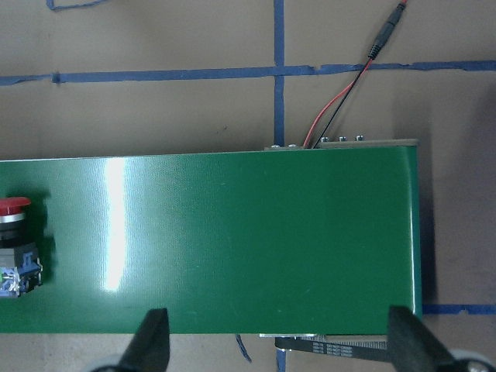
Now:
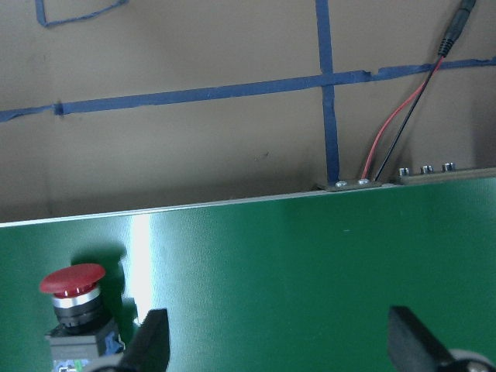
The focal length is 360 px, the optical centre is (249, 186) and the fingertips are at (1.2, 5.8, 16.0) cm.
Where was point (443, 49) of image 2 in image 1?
[372, 53]
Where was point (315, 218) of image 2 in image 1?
[249, 171]
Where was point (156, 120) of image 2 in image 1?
[137, 93]
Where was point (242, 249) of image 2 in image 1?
[187, 192]
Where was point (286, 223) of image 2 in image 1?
[225, 173]
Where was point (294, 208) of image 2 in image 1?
[233, 161]
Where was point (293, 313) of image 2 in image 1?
[226, 249]
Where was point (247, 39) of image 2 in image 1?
[217, 34]
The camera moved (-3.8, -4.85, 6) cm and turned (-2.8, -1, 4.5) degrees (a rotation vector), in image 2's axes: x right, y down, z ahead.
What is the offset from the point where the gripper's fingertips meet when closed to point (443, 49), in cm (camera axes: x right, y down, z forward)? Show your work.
Match in image 1: (372, 53)
Lens distortion: small
With the camera's turn undone = (372, 53) rotated by (2.8, 1, -4.5) degrees = (370, 22)
Parallax in x = 370 - 443 = -73 px
Pixels from centre = 370 - 249 = 121 px
Depth = (focal length * move right - pixels from centre * move ahead) / parallax = (360 * (-3.8) - 121 * 6) / (-73) = (-1368 - 726) / (-73) = -2094 / (-73) = 28.7 cm
Right of the camera = (x - centre x) * depth / focal length = (443 - 249) * 28.7 / 360 = 15.5 cm
Down from the camera = (y - centre y) * depth / focal length = (49 - 186) * 28.7 / 360 = -10.9 cm
From the fingertips = (right, down, depth) - fingertips = (15.5, -10.9, 28.7) - (1.2, 5.8, 16.0) = (14.3, -16.7, 12.7) cm
Between the fingers? no
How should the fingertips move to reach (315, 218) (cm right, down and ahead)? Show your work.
Match in image 1: (249, 171)
Lens distortion: small
With the camera's turn undone = (249, 171) rotated by (2.8, 1, -4.5) degrees = (253, 153)
Parallax in y = 153 - 218 = -65 px
Pixels from centre = 153 - 186 = -33 px
Depth = (focal length * move down - pixels from centre * move ahead) / parallax = (360 * (-4.85) - (-33) * 6) / (-65) = (-1746 - (-198)) / (-65) = -1548 / (-65) = 23.8 cm
Right of the camera = (x - centre x) * depth / focal length = (315 - 249) * 23.8 / 360 = 4.4 cm
Down from the camera = (y - centre y) * depth / focal length = (218 - 186) * 23.8 / 360 = 2.1 cm
From the fingertips = (right, down, depth) - fingertips = (4.4, 2.1, 23.8) - (1.2, 5.8, 16.0) = (3.2, -3.7, 7.8) cm
Between the fingers? no
